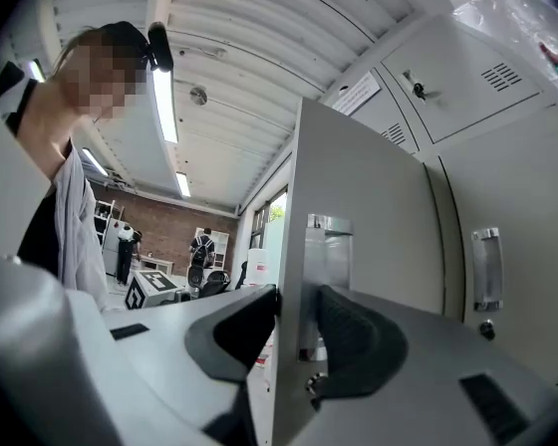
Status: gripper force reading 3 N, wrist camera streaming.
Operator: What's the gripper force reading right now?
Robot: The gripper force reading is 3 N.
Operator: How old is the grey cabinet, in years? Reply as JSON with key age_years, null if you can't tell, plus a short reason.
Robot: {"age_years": null, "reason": "The cabinet's age can't be determined from a photo."}
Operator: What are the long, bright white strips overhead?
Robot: They are ceiling lights.
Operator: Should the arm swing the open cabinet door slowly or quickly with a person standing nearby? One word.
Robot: Slowly
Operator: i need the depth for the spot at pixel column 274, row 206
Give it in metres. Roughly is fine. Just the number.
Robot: 3.4
